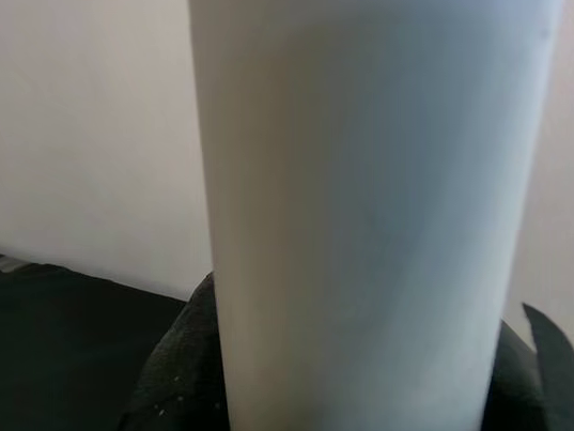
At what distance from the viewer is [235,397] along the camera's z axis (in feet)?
0.204

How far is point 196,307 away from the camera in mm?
74

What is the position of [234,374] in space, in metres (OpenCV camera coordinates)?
(-0.007, 0.023, 0.062)

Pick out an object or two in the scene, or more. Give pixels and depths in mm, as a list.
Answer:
- leg (374, 222): 55 mm

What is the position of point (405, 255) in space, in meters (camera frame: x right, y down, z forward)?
(0.015, 0.005, 0.056)

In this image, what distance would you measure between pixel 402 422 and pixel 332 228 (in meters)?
0.027

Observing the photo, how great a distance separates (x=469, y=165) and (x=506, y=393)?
0.032 m

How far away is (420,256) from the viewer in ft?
0.184

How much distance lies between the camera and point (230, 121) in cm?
5.7

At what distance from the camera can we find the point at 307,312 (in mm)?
59

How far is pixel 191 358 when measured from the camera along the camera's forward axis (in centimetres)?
6.4

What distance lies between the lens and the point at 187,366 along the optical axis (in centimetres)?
6.3

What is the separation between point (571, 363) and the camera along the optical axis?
0.210 feet
